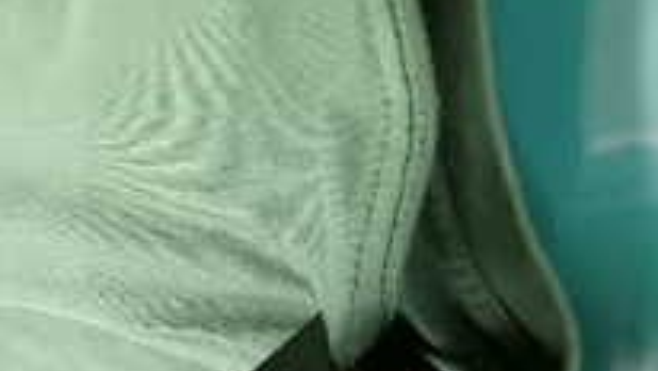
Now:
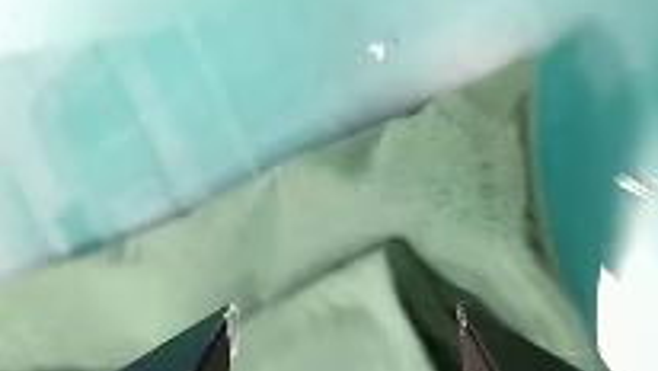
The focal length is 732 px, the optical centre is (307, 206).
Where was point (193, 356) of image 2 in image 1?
on the gripper
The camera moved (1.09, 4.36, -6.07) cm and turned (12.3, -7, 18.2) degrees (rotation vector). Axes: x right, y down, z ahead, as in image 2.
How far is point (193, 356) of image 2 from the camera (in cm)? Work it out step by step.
In image 1: it moves with the camera, so can't triangulate
Estimated depth ~ 16.3 cm
